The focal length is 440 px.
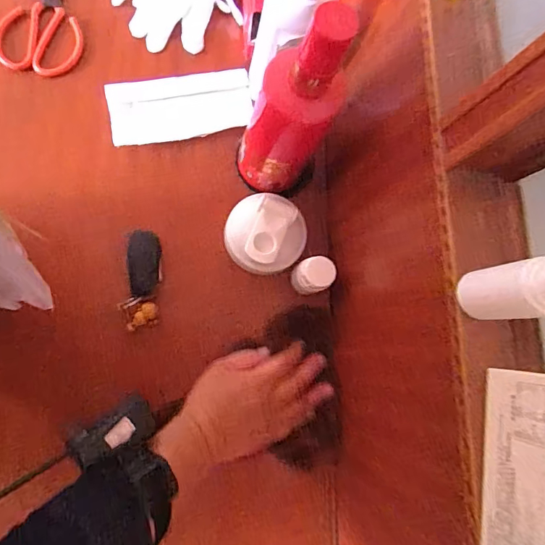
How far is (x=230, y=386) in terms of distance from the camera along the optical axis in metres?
0.445

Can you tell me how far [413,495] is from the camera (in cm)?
34.2

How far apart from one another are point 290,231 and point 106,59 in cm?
31.3

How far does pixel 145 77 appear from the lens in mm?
506

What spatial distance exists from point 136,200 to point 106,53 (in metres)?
0.197

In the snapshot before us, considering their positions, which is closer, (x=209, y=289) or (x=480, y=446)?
(x=480, y=446)

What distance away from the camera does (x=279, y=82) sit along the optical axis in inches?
14.13

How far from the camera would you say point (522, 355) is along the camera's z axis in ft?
0.931

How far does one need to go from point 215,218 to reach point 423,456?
0.305m

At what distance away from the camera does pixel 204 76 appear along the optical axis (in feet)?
1.684

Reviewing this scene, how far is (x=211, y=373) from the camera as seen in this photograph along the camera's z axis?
1.471 ft

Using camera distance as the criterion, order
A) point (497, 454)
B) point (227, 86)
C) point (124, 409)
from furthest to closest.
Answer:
point (227, 86) > point (124, 409) > point (497, 454)

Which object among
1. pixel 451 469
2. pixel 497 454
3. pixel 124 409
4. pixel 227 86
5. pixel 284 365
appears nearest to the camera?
pixel 497 454

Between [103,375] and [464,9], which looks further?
[103,375]

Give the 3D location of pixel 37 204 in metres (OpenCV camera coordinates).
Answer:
(-0.264, -0.076, 0.462)

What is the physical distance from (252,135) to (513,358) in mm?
304

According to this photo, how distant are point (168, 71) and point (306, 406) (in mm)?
417

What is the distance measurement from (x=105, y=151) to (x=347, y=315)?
32.0cm

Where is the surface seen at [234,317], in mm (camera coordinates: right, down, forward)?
(-45, 49, 499)

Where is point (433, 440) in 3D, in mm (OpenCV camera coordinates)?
(104, 110, 317)

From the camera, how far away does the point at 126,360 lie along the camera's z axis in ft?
1.571

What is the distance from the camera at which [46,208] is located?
46.4 centimetres
